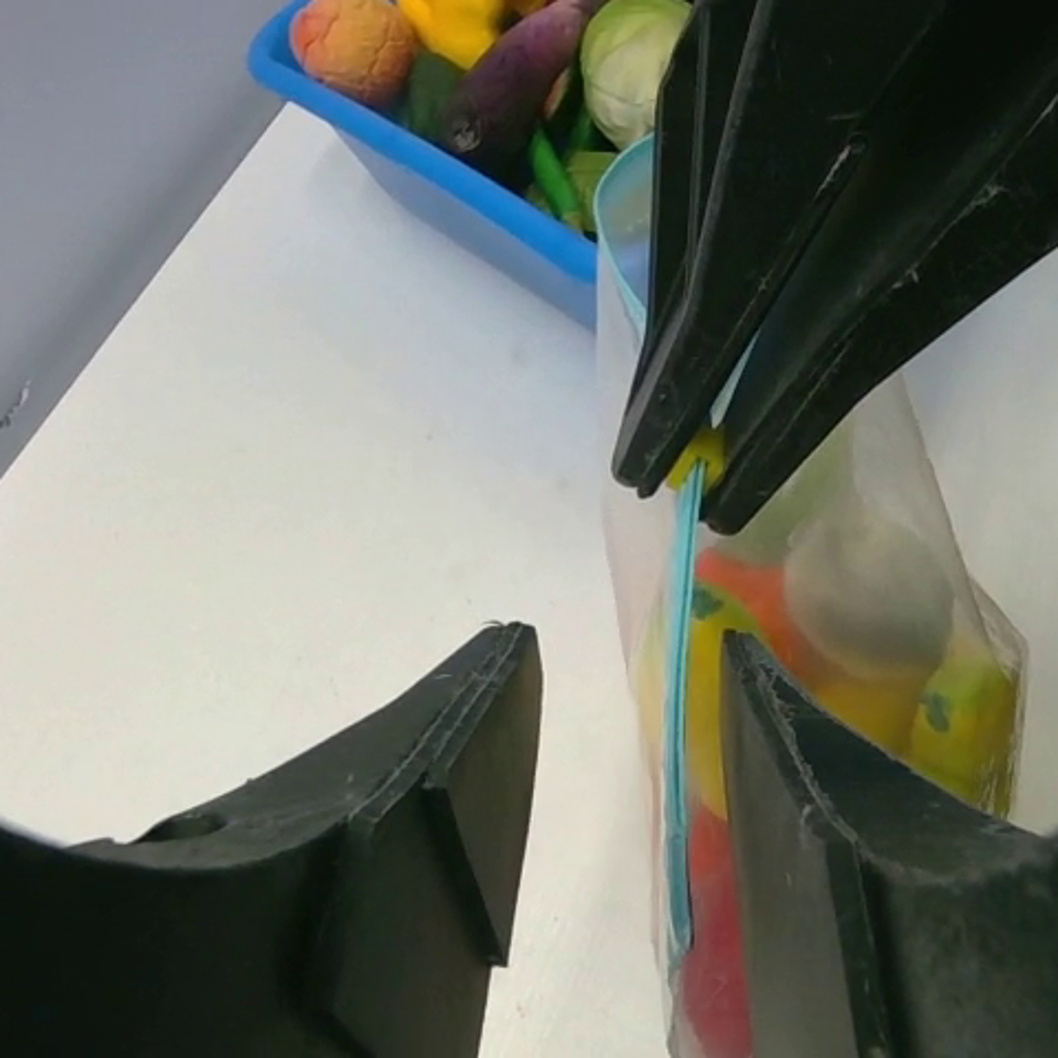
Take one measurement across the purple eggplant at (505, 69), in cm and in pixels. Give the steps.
True span ≈ 4.0 cm
Endpoints: (481, 58), (551, 90)
Apparent span = √((551 - 481)² + (90 - 58)²) = 77 px
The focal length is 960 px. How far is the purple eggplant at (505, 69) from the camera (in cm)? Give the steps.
Distance from the camera = focal length × true span / apparent span = 960 × 4.0 / 77 = 49.9 cm
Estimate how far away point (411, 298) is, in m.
0.617
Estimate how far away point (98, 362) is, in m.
0.678
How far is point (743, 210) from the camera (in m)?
0.134
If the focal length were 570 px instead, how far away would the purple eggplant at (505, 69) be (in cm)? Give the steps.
Distance from the camera = focal length × true span / apparent span = 570 × 4.0 / 77 = 29.6 cm
